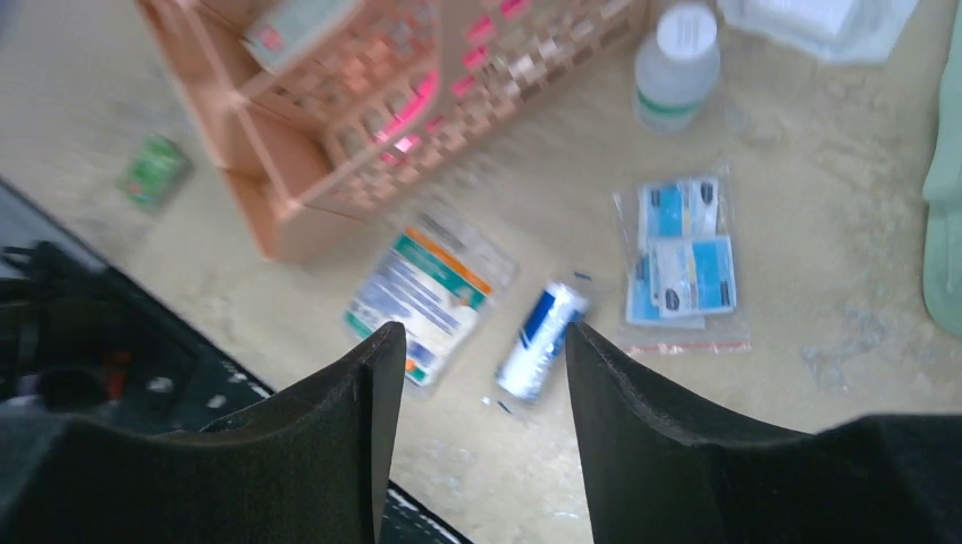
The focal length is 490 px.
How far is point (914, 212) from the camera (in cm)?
30.7
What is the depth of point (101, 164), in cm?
44.2
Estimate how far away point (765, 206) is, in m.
0.325
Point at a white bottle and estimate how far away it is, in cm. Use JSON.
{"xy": [680, 56], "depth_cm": 24.3}
